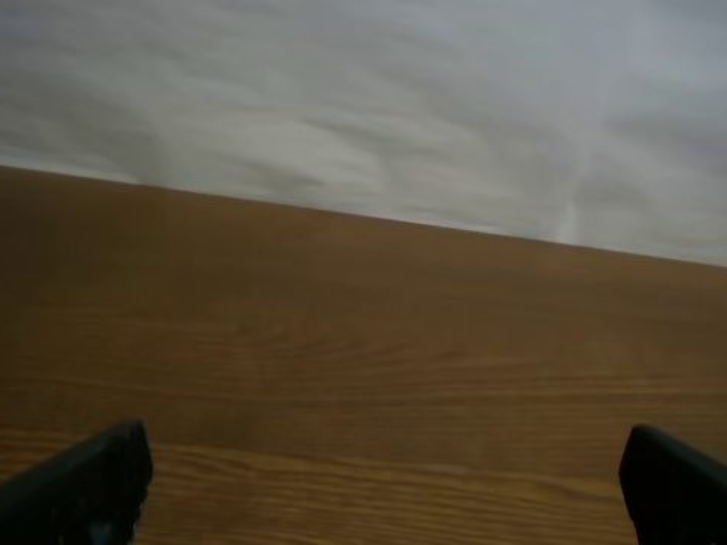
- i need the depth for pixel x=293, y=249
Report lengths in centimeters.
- 54.6 centimeters
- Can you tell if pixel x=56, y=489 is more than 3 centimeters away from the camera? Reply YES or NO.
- YES
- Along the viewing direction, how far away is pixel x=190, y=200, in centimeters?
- 62.1 centimeters
